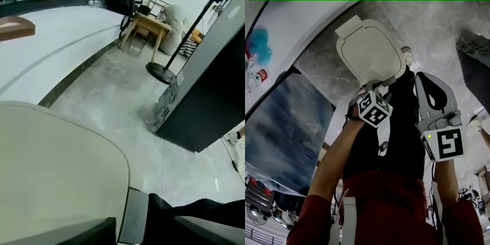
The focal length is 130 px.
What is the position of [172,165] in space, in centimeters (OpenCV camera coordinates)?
(28.6, 23.9, 70.0)

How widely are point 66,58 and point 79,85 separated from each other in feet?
0.794

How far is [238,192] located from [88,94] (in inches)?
52.88

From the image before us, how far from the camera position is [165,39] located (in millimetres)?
1968

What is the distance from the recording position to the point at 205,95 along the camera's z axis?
0.558 metres

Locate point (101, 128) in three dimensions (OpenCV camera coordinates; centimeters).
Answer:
(-11.1, 2.9, 72.5)

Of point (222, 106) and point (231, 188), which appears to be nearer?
point (222, 106)

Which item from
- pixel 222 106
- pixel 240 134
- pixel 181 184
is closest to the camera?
pixel 222 106

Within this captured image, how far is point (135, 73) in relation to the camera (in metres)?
1.256

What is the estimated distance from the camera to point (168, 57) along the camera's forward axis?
6.843 feet

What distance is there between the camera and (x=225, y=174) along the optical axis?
789mm

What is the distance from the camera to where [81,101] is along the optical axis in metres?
0.805

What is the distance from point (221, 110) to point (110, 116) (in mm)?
610

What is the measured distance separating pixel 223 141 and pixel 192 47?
2.320m

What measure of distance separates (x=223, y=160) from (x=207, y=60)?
846mm

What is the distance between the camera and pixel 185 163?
738 millimetres

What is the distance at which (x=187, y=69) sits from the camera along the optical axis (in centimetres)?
72.3

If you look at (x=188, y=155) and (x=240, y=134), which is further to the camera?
(x=240, y=134)

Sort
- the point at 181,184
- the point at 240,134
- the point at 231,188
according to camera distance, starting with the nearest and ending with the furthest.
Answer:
the point at 181,184, the point at 231,188, the point at 240,134

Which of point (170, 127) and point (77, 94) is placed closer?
point (170, 127)

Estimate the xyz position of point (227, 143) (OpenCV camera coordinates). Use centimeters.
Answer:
(104.3, 15.7, 108.0)

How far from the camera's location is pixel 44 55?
47.8 cm

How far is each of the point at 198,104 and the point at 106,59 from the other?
99.6 centimetres
